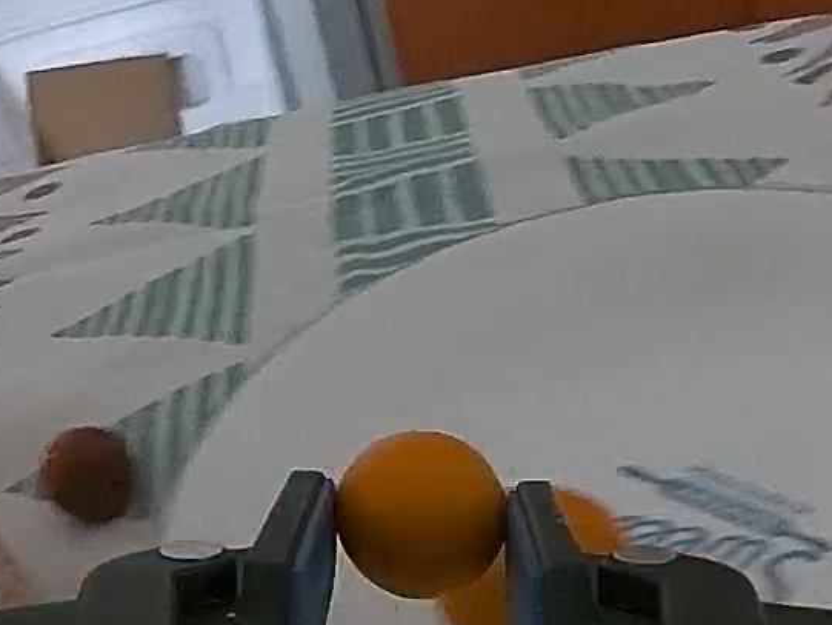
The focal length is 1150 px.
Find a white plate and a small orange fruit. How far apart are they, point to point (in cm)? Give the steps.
White plate: at (800, 388), depth ≈ 26.0 cm
Small orange fruit: at (416, 499), depth ≈ 12.6 cm
Gap across the image ≈ 8.9 cm
Depth gap = 26.0 − 12.6 = 13.4 cm
Distance = √(gap across the image² + depth gap²) = √(8.9² + 13.4²) = 16.1 cm
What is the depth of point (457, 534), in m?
0.12
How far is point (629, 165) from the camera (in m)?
0.40
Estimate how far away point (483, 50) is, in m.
0.69
